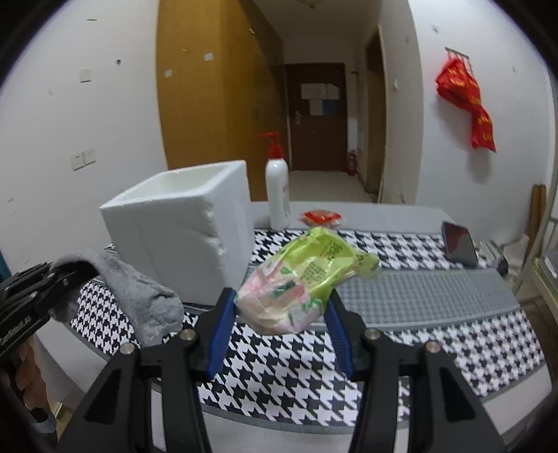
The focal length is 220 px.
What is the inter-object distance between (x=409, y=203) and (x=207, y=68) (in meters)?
1.70

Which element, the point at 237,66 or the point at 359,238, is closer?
the point at 359,238

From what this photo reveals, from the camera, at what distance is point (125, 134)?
3.518 ft

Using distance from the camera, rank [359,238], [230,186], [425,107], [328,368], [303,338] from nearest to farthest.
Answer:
[328,368] → [303,338] → [230,186] → [359,238] → [425,107]

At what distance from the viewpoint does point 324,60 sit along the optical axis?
9.407 ft

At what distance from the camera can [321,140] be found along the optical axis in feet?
11.82

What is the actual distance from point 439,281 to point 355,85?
3852mm

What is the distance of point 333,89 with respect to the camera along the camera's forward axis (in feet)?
10.17

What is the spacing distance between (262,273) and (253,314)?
0.02m

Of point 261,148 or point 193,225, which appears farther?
point 261,148

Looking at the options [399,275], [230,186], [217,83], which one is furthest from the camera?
[217,83]

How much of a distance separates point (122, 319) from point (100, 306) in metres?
0.08

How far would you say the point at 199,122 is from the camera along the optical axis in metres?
1.35

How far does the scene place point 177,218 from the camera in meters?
0.21

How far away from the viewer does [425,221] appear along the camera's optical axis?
1.470ft

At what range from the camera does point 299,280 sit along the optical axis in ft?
0.33

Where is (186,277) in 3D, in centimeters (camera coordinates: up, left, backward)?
(-6.5, 12.0, -25.4)

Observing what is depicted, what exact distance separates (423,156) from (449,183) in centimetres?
27.8

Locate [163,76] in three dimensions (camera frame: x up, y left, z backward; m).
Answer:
(1.187, 0.893, -1.191)

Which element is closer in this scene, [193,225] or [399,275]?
[193,225]

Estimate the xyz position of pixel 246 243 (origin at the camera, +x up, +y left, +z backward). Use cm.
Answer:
(-2.7, 5.3, -34.8)

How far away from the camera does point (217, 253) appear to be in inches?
9.22

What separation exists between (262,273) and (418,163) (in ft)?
4.66
